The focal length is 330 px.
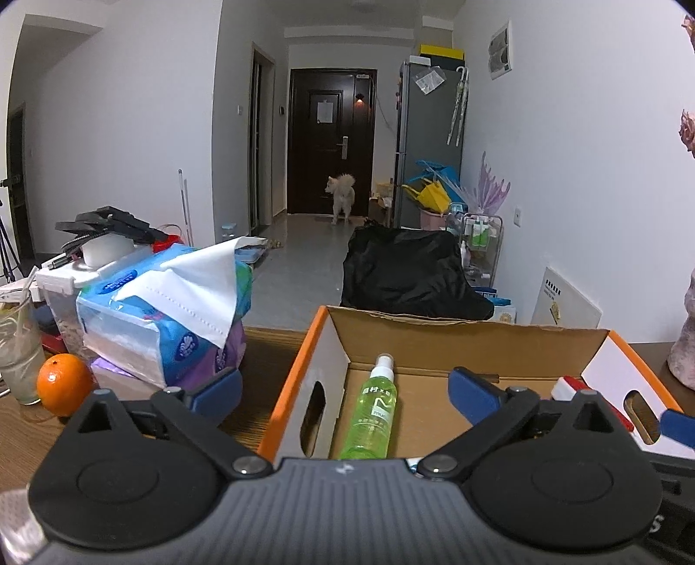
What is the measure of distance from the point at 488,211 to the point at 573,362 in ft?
6.052

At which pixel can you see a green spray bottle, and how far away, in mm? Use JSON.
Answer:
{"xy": [373, 409], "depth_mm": 238}

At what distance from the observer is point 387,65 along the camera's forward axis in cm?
357.7

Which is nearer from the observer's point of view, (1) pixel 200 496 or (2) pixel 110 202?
(1) pixel 200 496

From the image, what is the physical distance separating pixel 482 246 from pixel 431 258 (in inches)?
19.60

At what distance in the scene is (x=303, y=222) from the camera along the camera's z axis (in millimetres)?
4041

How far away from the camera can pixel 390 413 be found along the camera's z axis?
0.240 meters

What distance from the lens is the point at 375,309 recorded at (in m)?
1.287

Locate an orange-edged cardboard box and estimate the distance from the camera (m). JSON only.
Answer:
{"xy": [300, 360], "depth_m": 0.224}

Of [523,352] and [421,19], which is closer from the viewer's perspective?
[523,352]

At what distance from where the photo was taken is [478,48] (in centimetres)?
184.0

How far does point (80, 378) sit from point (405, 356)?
0.323m

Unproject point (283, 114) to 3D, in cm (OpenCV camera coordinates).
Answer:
(-83.7, -235.4, 387.0)

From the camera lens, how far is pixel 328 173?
4.289m

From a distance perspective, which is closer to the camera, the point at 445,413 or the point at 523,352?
the point at 445,413

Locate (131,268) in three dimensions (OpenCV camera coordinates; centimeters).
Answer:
(-18.0, -1.8, 23.0)

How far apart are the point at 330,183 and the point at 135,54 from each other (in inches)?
113.46

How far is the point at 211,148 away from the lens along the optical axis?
2.159 meters

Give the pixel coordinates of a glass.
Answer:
(17, 347)

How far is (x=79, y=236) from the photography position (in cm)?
23.3
